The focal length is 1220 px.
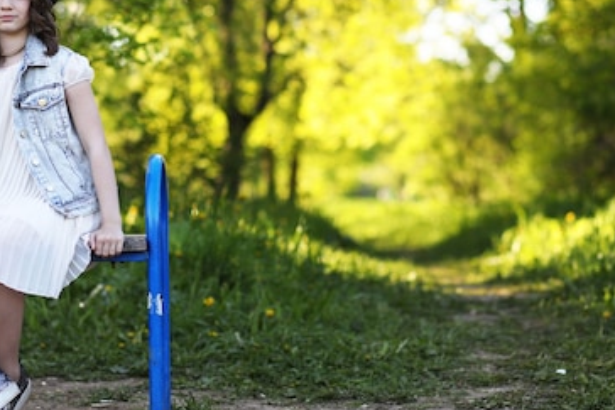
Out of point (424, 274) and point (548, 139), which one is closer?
point (424, 274)

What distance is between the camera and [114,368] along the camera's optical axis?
5.84 m

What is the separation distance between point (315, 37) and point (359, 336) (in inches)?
504

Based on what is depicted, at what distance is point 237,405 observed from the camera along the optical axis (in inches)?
203

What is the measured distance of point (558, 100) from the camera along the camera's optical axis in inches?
584

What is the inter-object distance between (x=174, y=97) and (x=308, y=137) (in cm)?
860

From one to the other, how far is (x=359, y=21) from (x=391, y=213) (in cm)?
553

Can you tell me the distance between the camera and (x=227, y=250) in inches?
301

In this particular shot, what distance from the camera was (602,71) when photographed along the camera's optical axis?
13.8m

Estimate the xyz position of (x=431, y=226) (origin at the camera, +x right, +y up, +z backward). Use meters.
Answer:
(1.97, -0.35, -19.56)

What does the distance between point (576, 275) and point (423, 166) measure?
1723cm

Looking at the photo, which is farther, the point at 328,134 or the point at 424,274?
the point at 328,134

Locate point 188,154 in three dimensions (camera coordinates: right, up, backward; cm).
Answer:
(-136, 58, -1392)

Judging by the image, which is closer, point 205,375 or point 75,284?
point 205,375

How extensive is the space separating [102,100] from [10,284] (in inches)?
263

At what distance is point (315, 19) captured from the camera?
18609 millimetres

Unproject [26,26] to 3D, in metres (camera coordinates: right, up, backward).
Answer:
(-1.05, 0.67, -4.53)

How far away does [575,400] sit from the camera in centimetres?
501

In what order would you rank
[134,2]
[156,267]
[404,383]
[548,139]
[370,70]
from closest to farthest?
[156,267], [404,383], [134,2], [548,139], [370,70]

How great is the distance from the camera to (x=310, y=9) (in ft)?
60.1

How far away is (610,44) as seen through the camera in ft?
43.4

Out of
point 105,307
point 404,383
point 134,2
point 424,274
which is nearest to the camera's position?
point 404,383

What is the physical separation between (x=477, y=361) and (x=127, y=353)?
1.76 m
